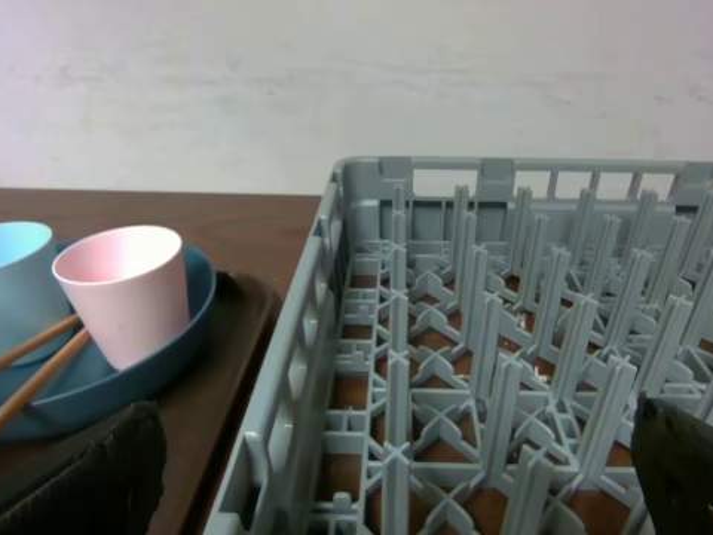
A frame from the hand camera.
> If you push the cup sideways from its left side, as seen from the camera, does it move away from the gripper or toward the gripper?
Toward the gripper.
> Compared with panning left, does panning the camera right carry more or less chance of the cup blocking the middle of the view?
Less.
